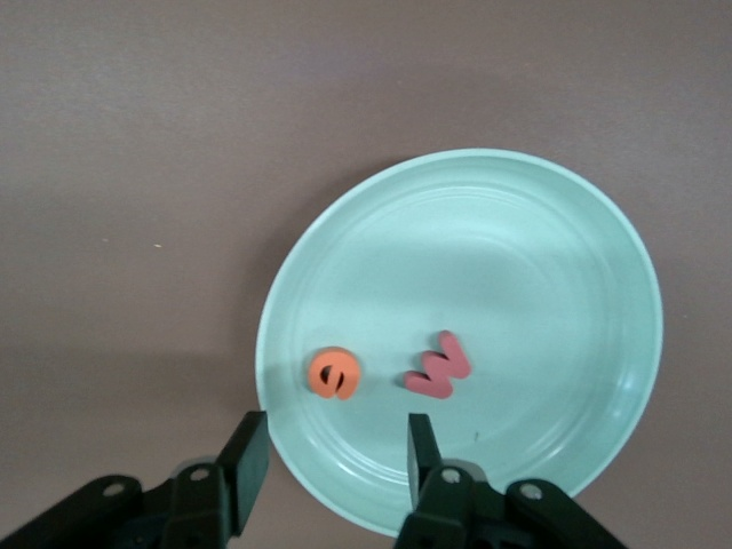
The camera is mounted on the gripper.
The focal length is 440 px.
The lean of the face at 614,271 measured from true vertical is 50°.
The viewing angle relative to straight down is 13°.
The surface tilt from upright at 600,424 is 52°.
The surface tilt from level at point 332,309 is 11°.
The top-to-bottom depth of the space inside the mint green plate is 2.3 cm.
